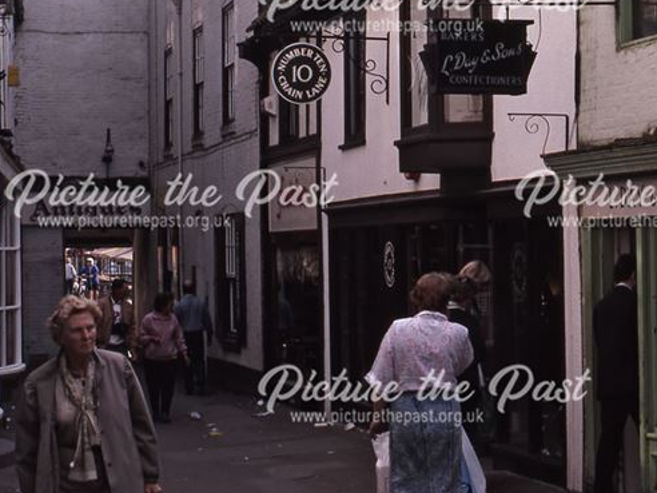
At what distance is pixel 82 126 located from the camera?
126 ft

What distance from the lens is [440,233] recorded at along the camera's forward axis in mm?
18586

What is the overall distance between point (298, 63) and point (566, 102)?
7.62 meters

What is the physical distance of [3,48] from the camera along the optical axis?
27.5 meters

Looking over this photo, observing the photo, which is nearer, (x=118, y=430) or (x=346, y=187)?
(x=118, y=430)

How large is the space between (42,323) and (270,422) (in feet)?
50.8

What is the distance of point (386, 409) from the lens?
10608mm

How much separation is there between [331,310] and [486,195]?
7302 mm

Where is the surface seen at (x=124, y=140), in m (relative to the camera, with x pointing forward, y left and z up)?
(38.58, 4.75, 2.47)

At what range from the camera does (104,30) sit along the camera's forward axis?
38.3m

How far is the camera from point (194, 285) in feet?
106

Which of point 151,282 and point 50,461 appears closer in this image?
point 50,461

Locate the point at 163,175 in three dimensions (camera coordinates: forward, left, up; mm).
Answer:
(37072, 3696, 1593)

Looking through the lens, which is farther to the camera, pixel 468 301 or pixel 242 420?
pixel 242 420

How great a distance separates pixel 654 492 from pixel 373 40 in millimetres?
9243

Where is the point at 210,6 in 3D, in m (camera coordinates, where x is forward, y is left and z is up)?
(31.28, 2.25, 4.58)

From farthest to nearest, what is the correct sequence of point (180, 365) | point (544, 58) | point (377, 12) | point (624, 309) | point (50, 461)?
point (180, 365) → point (377, 12) → point (544, 58) → point (624, 309) → point (50, 461)

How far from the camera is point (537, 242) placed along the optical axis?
610 inches

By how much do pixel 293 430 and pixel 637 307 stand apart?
30.4ft

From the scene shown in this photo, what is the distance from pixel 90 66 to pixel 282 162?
1334cm

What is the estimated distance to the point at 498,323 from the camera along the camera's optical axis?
16.7 metres

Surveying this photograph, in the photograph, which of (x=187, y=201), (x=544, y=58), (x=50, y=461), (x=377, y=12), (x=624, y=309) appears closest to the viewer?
(x=50, y=461)

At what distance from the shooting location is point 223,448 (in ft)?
64.0
